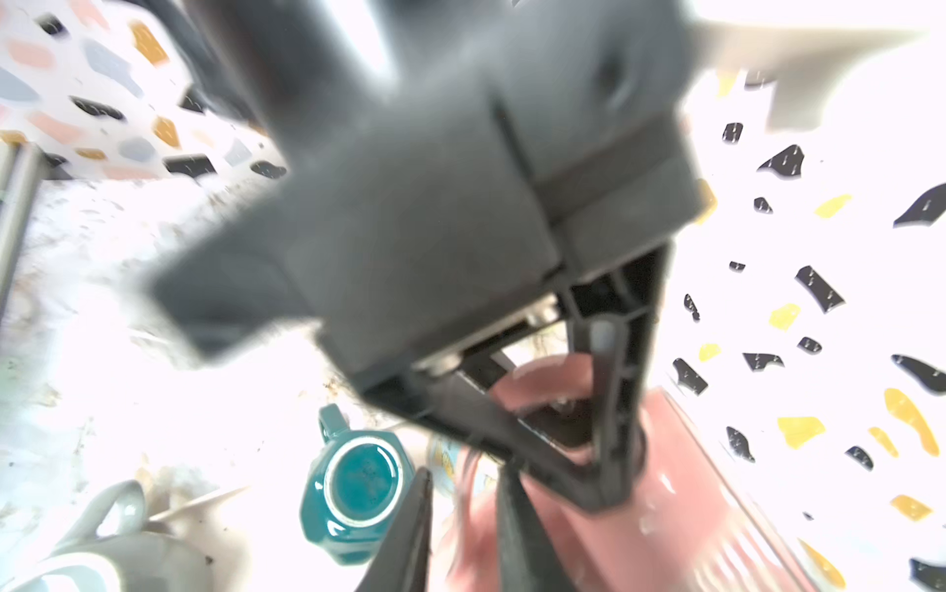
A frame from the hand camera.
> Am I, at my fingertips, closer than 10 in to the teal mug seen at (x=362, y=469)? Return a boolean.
True
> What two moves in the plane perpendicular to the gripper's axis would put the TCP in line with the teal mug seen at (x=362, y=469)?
Left: 2.5 in, down: 3.9 in
